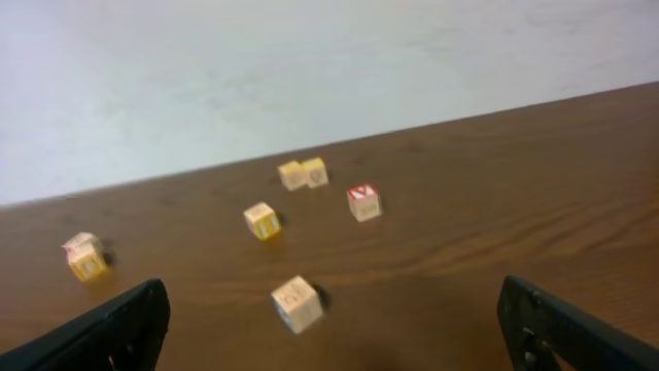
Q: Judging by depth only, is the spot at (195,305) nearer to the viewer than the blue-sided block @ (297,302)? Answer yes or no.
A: no
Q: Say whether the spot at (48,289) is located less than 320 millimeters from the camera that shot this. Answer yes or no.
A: no
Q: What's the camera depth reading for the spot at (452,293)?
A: 286 millimeters
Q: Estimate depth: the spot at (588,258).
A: 285 millimeters
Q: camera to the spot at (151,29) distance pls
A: 524 millimeters
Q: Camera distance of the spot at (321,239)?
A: 384 millimeters
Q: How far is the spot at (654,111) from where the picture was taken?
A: 463 millimeters
